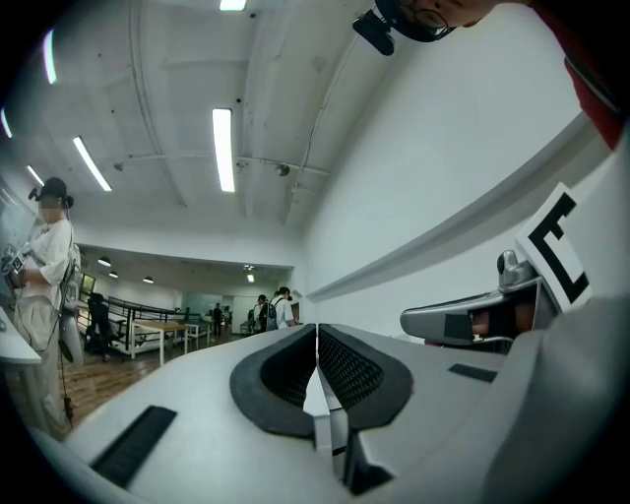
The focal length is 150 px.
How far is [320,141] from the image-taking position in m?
1.688

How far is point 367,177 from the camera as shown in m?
1.250

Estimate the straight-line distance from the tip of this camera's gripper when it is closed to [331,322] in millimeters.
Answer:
2168

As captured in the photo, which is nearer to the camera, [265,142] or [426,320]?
[426,320]

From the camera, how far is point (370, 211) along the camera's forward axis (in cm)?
119.3

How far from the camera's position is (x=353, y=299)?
62.30 inches

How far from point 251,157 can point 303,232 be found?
186.4cm

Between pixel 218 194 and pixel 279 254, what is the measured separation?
177.1 cm

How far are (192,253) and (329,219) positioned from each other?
2681mm

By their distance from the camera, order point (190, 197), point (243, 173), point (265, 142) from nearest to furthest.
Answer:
point (265, 142), point (243, 173), point (190, 197)

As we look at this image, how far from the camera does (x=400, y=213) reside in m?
0.896

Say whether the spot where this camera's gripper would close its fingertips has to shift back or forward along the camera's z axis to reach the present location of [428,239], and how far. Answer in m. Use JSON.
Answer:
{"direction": "forward", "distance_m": 0.695}

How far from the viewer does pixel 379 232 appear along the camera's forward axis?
1078 mm

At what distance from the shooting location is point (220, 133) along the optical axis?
3.801ft

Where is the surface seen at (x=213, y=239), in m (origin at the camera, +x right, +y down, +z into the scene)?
(-2.106, -0.235, 2.678)

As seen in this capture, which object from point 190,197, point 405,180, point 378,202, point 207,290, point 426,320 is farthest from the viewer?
point 207,290

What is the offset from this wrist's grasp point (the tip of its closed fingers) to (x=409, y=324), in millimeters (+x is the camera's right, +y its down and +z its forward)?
(82, 17, 11)

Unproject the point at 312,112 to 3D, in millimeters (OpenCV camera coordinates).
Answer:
(-48, -1719, 1447)

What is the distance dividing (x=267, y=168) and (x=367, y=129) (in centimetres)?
157.1

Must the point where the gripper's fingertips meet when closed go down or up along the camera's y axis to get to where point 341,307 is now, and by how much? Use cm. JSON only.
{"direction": "down", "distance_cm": 67.0}

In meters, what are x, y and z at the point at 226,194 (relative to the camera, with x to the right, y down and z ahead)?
(-1.779, -1.132, 2.596)

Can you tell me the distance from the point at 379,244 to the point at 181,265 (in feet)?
18.264

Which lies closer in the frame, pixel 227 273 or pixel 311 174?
pixel 311 174

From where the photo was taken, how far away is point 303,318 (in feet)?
8.944

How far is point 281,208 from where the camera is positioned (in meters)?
3.013

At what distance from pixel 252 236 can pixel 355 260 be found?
241.4cm

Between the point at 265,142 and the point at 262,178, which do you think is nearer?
the point at 265,142
